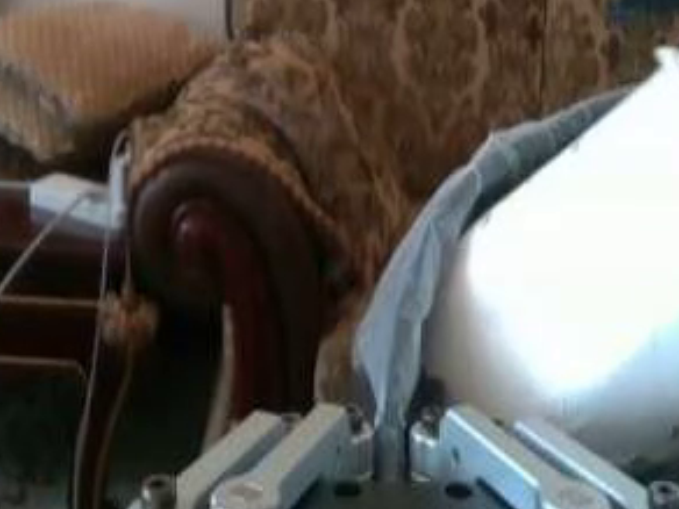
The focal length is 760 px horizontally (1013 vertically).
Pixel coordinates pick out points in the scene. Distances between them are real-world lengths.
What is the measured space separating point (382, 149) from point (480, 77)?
0.904 ft

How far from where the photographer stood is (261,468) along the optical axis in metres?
0.15

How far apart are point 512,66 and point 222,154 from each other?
2.882 ft

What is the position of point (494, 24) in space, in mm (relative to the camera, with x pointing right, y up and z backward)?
(379, 427, -1815)

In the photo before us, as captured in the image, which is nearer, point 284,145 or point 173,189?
point 173,189

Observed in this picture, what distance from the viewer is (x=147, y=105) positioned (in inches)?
64.53

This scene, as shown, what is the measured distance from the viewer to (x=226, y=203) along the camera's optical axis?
49.55 inches

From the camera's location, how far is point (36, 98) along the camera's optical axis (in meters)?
1.58

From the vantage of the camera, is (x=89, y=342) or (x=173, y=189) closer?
(x=173, y=189)

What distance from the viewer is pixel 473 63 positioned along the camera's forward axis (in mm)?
1817

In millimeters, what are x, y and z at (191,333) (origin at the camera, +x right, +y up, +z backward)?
(-265, -101, -1376)

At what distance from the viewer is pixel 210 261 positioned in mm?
1275

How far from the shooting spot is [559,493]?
0.14m

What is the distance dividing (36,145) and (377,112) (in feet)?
2.52

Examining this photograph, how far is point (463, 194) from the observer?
20.8cm

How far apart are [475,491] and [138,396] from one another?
1.34 meters

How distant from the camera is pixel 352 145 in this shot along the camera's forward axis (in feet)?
4.74

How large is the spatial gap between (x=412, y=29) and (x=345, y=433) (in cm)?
169.8

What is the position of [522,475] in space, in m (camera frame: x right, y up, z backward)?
(0.034, -0.030, -0.143)

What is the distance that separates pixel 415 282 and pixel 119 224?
47.24 inches
